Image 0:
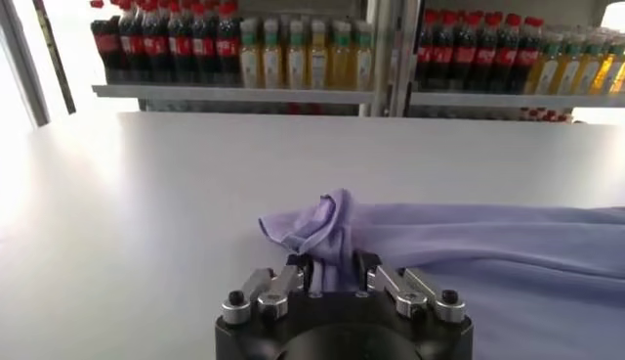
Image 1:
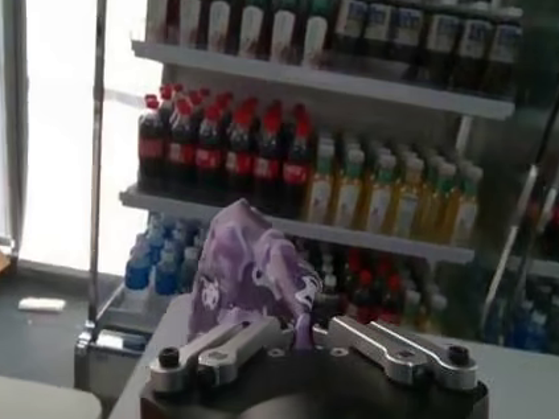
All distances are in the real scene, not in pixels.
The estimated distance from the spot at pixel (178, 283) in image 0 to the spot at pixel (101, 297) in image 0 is 0.044 m.
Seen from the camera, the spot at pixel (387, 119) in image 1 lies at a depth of 1.314 m.
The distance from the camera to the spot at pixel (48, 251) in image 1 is 1.867 m.
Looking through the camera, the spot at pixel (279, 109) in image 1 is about 1.168 m away.
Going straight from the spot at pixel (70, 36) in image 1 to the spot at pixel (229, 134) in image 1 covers 0.964 m.
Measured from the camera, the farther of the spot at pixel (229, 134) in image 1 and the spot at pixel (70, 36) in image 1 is the spot at pixel (70, 36) in image 1.
